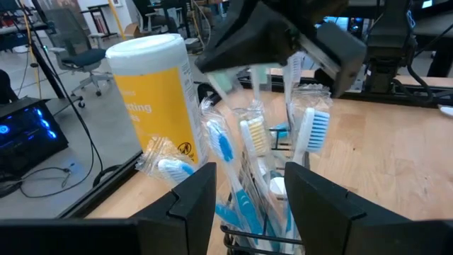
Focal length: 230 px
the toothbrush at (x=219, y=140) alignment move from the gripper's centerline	left: 1.5 centimetres, up: 0.1 centimetres
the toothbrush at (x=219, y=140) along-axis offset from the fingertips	3.3 centimetres
